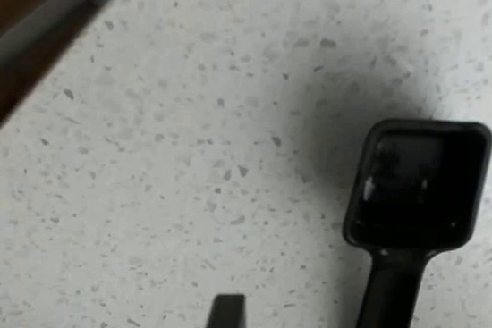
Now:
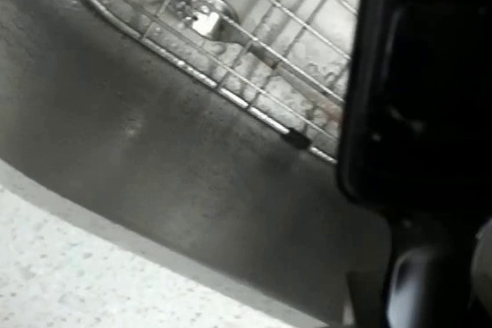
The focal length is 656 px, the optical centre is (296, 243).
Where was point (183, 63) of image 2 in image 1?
out of view
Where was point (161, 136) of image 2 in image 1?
out of view
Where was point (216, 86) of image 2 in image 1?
out of view
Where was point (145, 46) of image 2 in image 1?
out of view
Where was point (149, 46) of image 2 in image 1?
out of view
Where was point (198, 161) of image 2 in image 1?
out of view
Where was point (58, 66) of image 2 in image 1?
out of view
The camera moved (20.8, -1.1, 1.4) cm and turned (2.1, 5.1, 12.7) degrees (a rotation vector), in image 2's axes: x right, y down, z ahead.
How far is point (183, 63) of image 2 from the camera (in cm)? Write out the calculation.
Same point in image 1: out of view, so can't triangulate
Depth by eye ≈ 45.4 cm
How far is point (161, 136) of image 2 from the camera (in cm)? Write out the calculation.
Same point in image 1: out of view, so can't triangulate
Depth by eye ≈ 38.5 cm
